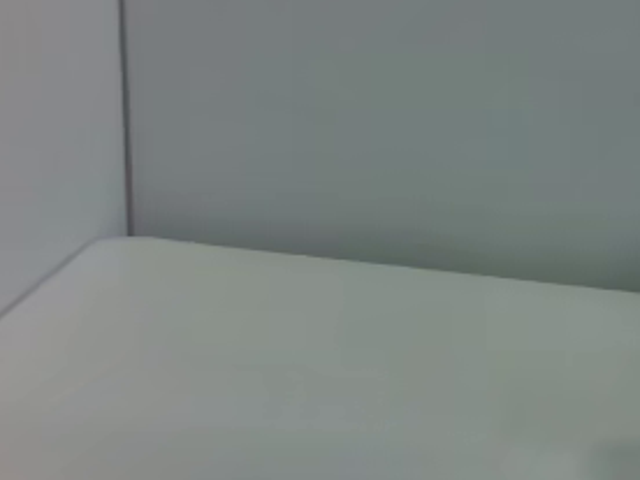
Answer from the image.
From where the picture was taken, pixel (599, 381) is about 0.653 meters away.
The range offset of pixel (624, 235) beyond pixel (511, 411) is 0.125 meters.
For pixel (529, 411) versus pixel (188, 17), the deeper object is pixel (188, 17).
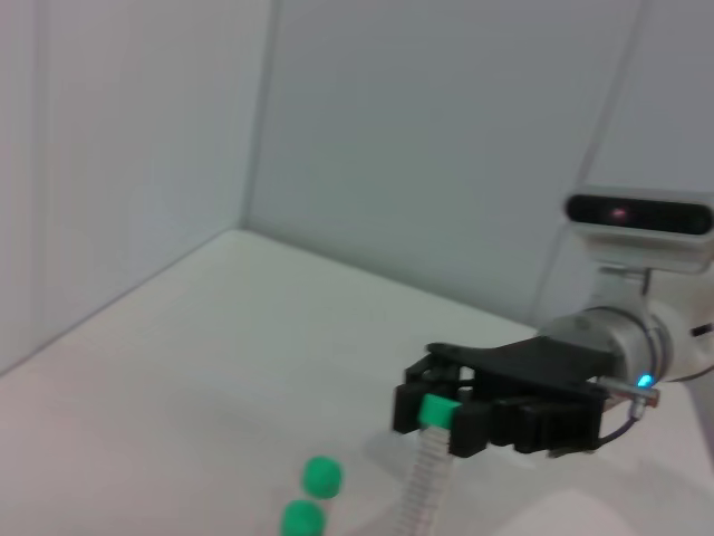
From where the picture was taken, pixel (48, 66) is about 0.452 meters away.
The range offset of pixel (260, 181) beyond pixel (315, 417) is 0.285 meters.
For pixel (706, 385) versus pixel (133, 220), the deeper object is pixel (706, 385).
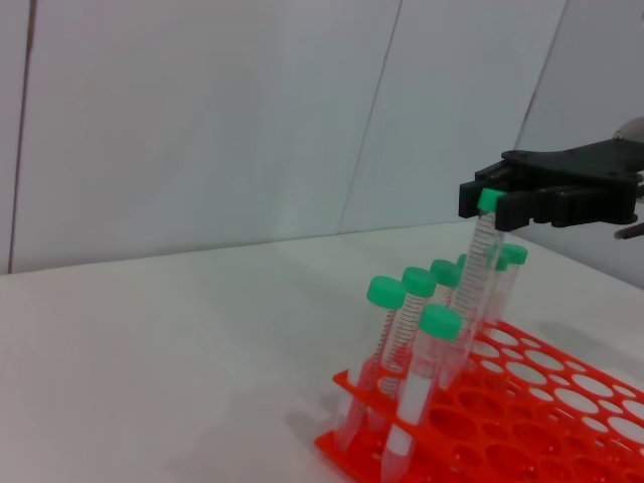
From where the picture was taken, pixel (196, 308) is about 0.508 meters away.
The range offset of pixel (499, 83) beyond the tube at (470, 282) is 0.496 meters.
For pixel (386, 115) versus pixel (171, 252), the deeper object is pixel (386, 115).
